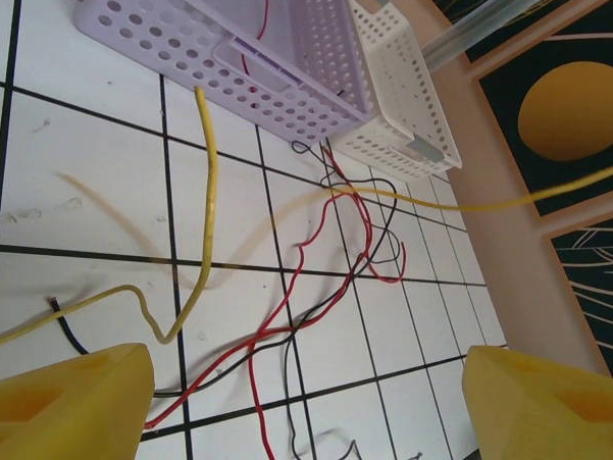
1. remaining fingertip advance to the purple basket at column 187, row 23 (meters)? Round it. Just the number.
0.24
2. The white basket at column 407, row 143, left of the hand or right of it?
right
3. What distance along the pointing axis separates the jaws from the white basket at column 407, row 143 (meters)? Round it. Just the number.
0.40
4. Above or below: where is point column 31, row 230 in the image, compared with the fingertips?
above
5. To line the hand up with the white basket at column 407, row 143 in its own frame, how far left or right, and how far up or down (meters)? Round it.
right by 0.12, then down by 0.06
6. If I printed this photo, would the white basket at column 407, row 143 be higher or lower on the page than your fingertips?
higher
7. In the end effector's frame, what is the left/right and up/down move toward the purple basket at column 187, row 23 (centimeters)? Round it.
left by 8, then up by 7
